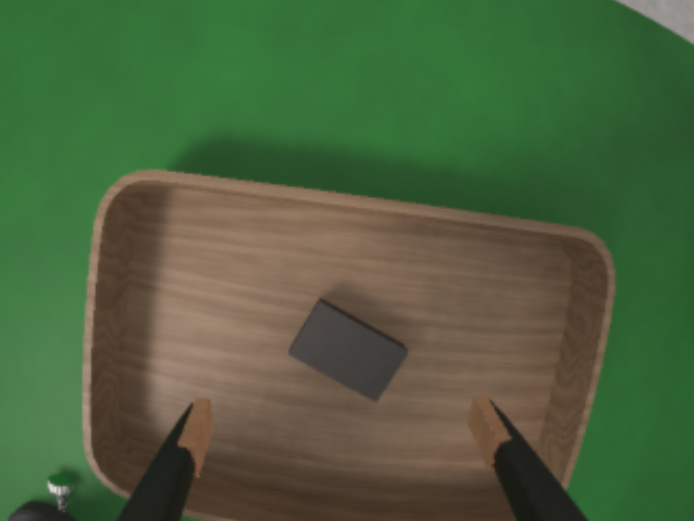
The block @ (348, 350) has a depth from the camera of 0.236 metres.
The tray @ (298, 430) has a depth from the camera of 0.256 metres.
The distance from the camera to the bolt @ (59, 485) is 0.239 metres.
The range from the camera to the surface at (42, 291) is 0.247 metres.
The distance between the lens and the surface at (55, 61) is 0.238 metres.
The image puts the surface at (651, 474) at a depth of 0.277 metres.
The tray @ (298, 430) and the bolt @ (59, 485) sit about 0.187 metres from each other.
